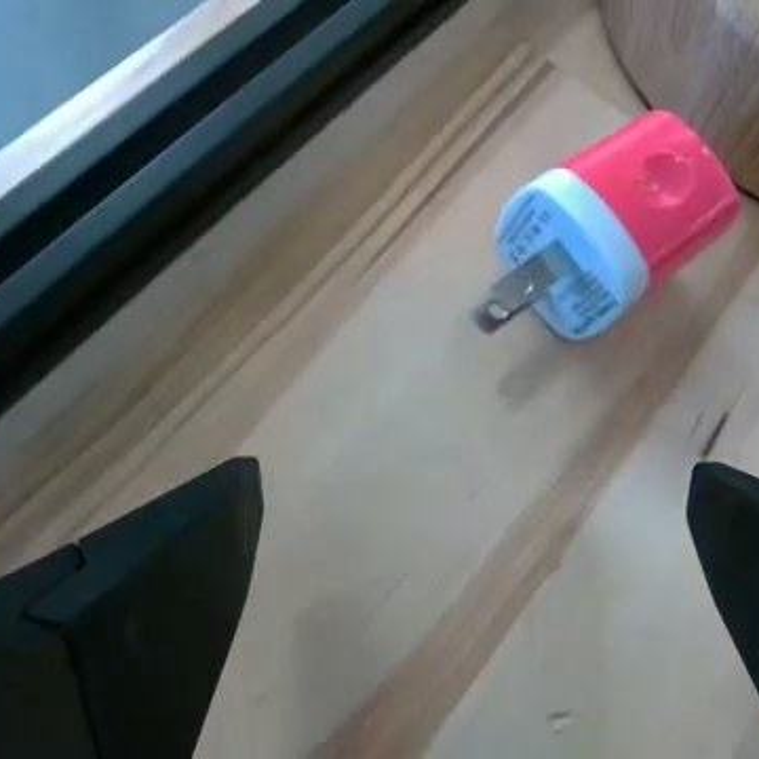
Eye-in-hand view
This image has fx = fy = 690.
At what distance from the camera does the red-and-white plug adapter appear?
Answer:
The camera is separated from the red-and-white plug adapter by 4.6 inches.
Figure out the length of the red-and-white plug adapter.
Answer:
Tip to tip, the red-and-white plug adapter measures about 2.1 inches.
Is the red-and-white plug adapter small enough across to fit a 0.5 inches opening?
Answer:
no
